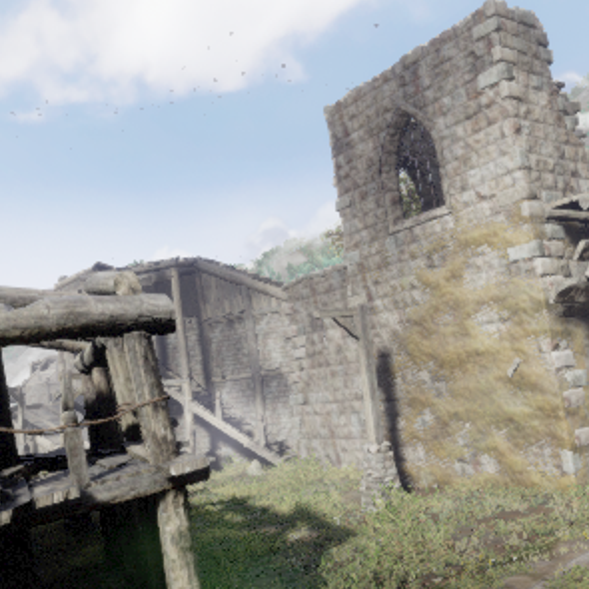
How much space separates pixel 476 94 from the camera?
16.0m

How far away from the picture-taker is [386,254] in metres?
18.3

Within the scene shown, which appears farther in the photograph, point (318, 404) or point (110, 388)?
point (318, 404)

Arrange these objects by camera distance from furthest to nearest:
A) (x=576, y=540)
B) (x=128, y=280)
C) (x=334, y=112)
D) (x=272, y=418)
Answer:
(x=272, y=418) → (x=334, y=112) → (x=576, y=540) → (x=128, y=280)

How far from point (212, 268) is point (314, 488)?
13799 millimetres

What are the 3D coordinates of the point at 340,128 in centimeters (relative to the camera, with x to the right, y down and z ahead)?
(131, -498, 1969)

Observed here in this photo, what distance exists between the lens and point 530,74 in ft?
52.7

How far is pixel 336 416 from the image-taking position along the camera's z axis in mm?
21906

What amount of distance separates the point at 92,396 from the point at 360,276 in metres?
8.52

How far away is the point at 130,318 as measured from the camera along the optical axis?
860 centimetres

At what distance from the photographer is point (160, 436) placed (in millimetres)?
8274

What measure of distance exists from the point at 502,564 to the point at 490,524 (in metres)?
2.97

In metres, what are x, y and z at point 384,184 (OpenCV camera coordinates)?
(2.43, -3.03, 18.23)

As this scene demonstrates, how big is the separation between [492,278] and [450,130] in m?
3.91

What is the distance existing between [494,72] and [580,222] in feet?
13.6

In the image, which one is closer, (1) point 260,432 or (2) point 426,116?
(2) point 426,116

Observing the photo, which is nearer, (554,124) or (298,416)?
(554,124)

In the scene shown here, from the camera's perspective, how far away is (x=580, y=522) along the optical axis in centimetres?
1225

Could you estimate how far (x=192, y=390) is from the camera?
30455 millimetres

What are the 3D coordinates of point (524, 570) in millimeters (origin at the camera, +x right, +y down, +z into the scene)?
(3383, 4123, 9766)

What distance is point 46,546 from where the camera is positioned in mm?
16710

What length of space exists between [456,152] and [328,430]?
10.5 metres

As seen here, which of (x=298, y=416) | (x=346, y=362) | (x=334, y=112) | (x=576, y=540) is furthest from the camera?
(x=298, y=416)
